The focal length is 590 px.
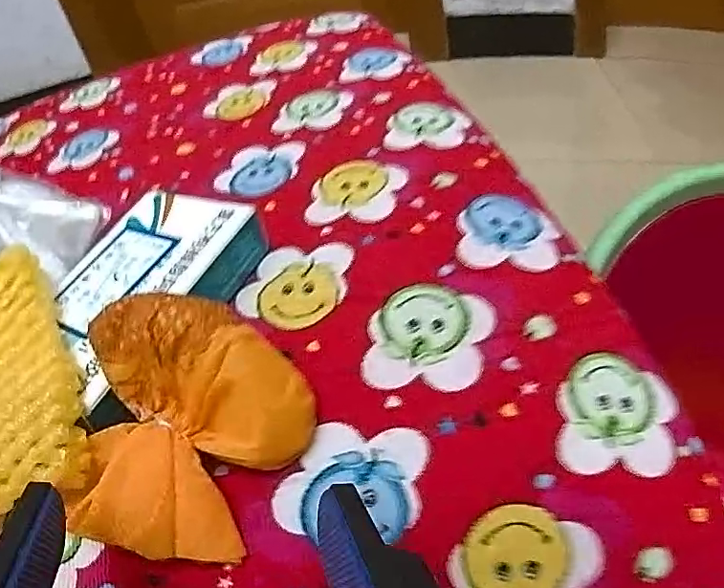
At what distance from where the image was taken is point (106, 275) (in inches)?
6.92

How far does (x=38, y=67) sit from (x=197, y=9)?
0.50 meters

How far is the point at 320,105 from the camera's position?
272 mm

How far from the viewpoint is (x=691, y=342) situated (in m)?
0.31

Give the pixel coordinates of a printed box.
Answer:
(162, 264)

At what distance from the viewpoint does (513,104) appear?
130.6 cm

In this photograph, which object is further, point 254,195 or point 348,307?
point 254,195

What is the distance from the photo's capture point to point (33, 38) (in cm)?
138.3

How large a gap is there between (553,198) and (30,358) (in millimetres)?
1062

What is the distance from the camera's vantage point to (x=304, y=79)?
29.3 centimetres

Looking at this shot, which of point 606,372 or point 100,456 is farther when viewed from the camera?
point 606,372

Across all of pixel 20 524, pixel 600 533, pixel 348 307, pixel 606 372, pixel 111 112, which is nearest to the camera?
pixel 20 524

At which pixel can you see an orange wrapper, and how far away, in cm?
(200, 388), 13.4 cm

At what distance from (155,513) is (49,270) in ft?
0.34

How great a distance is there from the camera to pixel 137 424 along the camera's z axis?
137mm

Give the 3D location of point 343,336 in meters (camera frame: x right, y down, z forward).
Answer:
(-0.005, 0.012, 0.171)

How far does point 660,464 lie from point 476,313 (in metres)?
0.07

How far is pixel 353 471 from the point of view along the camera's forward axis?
142mm

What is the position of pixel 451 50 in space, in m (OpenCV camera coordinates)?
(0.266, -0.631, 1.457)
